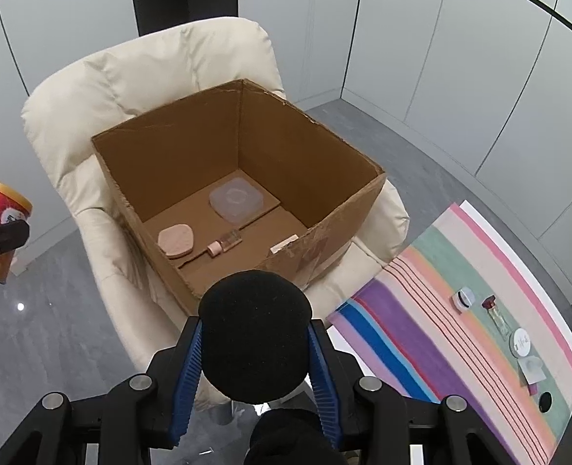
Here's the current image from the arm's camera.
farther one between the spot at pixel <309, 265> and the spot at pixel <161, 409> ... the spot at pixel <309, 265>
depth of the spot at pixel <444, 61> ... 1085 mm
the spot at pixel <355, 37> distance to camera ... 1290 mm
farther one between the spot at pixel <313, 84> and the spot at pixel <496, 268> ... the spot at pixel <313, 84>
the spot at pixel <355, 37> to the spot at pixel <424, 304> dist ... 1398 mm
